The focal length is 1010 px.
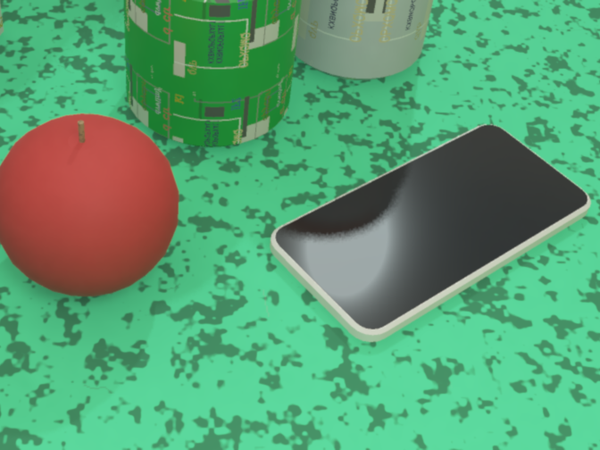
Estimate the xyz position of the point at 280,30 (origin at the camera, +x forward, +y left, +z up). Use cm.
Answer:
(49.2, 0.9, 9.5)

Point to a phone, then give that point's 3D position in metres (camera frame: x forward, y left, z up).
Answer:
(427, 230), at (0.493, -0.062, -0.003)

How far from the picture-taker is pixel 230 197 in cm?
50.7

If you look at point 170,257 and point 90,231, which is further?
point 170,257

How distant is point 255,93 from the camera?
1.667 ft

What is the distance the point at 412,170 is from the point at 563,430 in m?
0.158

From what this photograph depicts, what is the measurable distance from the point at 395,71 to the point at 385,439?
242 mm

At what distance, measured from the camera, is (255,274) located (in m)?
0.473

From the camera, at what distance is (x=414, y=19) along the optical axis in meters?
0.561

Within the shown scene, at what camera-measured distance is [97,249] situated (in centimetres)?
40.8

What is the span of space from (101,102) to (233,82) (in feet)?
0.303

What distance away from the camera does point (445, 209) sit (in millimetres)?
505

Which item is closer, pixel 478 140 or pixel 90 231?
pixel 90 231

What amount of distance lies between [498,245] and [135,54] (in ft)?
0.669

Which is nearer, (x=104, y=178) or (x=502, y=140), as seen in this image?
(x=104, y=178)

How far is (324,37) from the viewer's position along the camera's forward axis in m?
0.562

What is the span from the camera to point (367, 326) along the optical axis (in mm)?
448

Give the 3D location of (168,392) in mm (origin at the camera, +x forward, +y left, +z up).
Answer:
(423, 55, -71)
